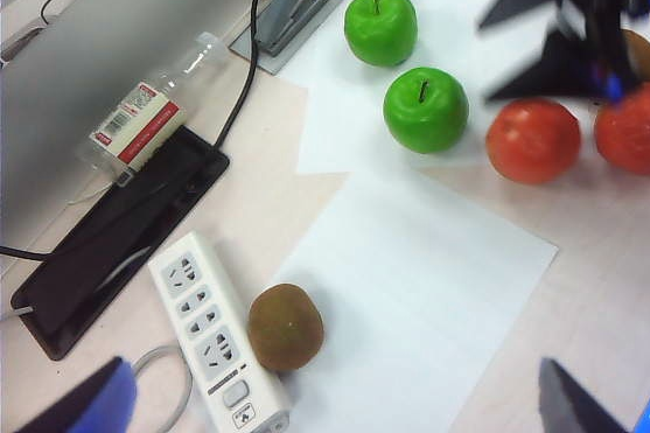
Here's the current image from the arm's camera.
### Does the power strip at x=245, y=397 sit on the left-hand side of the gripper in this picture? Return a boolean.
True

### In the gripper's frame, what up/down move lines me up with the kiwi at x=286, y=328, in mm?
The gripper should go 254 millimeters down.

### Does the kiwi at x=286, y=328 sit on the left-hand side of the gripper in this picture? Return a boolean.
True

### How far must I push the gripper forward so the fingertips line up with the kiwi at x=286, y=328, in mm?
245 millimeters ahead.

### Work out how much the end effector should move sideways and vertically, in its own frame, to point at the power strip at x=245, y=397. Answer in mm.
It's 105 millimeters left and 303 millimeters down.

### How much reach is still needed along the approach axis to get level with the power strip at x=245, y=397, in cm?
It's 21.7 centimeters.

